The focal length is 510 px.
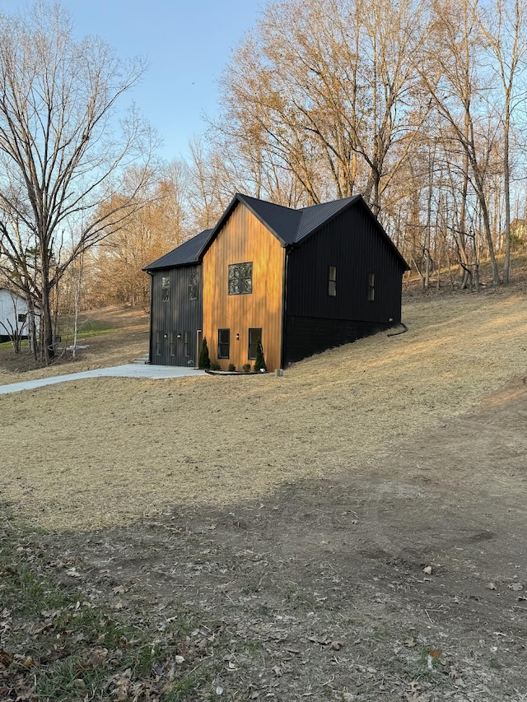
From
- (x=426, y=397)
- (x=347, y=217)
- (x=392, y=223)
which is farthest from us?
(x=392, y=223)

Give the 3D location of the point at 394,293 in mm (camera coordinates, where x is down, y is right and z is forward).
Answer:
(-2617, 5962, 23266)

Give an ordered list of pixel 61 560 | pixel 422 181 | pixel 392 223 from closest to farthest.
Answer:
pixel 61 560, pixel 422 181, pixel 392 223

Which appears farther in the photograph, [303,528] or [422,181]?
[422,181]

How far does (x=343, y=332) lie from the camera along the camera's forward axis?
2072 cm

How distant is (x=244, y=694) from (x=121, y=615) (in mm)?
1216

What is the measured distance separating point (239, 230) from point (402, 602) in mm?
17601

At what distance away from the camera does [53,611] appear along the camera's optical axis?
3.79 m

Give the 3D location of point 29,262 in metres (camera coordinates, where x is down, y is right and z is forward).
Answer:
(-5.81, -15.30, 33.47)

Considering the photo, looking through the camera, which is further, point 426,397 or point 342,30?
point 342,30

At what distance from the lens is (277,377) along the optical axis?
16578 millimetres

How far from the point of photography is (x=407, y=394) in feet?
39.3

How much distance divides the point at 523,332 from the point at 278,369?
27.0 feet

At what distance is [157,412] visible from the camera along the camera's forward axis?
12445 millimetres

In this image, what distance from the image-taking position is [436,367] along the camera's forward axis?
14.2 metres

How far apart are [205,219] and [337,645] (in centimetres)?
3719

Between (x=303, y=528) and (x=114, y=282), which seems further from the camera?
(x=114, y=282)

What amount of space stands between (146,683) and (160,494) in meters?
3.53

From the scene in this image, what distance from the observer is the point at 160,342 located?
2447 cm

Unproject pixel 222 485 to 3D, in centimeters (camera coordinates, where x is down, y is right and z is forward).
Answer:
(180, -55, 686)

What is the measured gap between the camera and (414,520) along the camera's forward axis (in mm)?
5457

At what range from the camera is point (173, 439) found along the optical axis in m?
9.66

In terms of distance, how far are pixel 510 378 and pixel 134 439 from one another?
865cm
